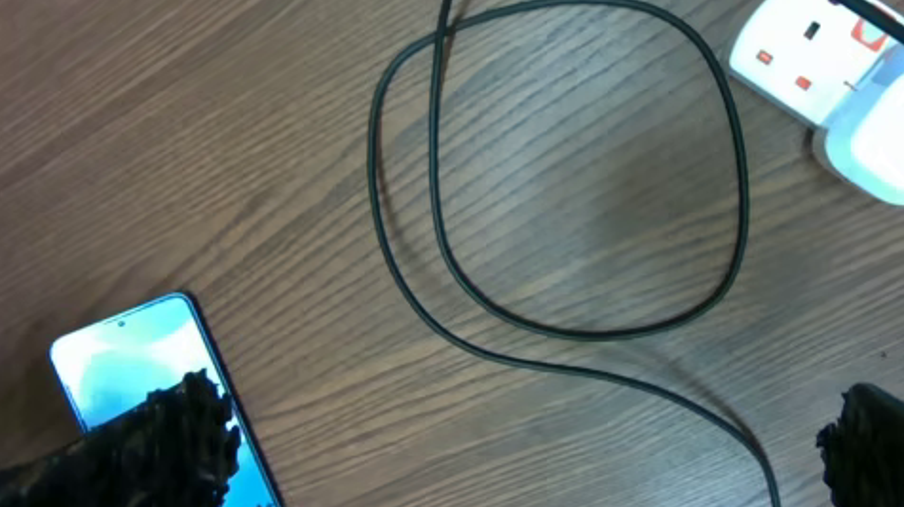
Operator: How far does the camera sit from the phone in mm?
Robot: roughly 381mm
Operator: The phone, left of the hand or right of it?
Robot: left
